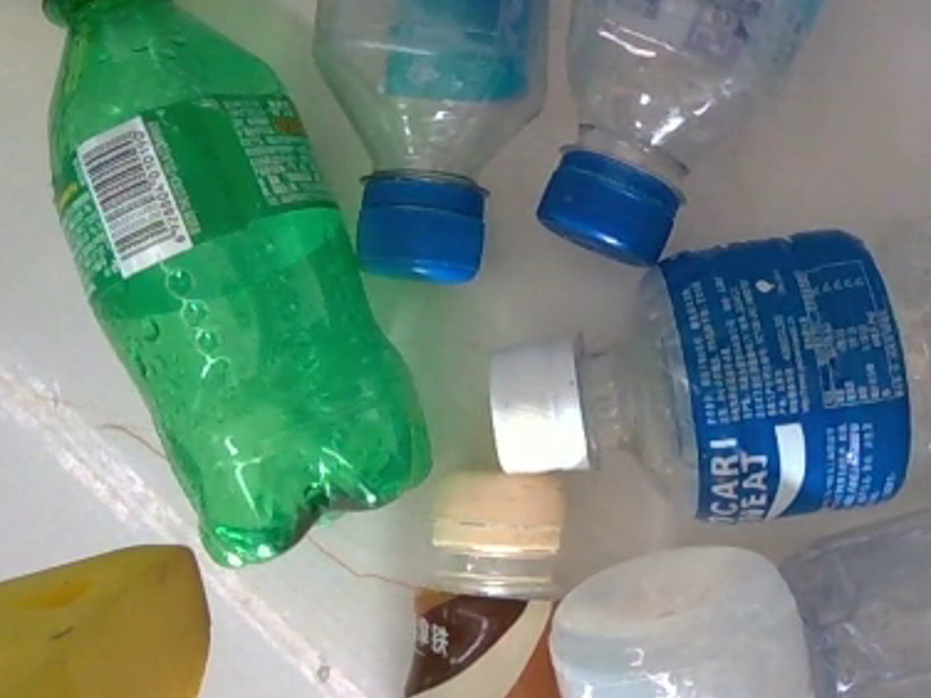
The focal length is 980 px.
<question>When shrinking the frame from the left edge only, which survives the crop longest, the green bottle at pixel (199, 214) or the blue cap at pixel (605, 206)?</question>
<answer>the blue cap</answer>
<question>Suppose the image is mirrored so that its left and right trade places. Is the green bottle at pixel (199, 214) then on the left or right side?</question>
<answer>right</answer>
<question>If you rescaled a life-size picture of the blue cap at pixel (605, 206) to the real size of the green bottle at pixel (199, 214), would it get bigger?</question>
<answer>yes</answer>
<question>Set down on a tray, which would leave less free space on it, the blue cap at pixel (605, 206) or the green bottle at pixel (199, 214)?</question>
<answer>the green bottle</answer>
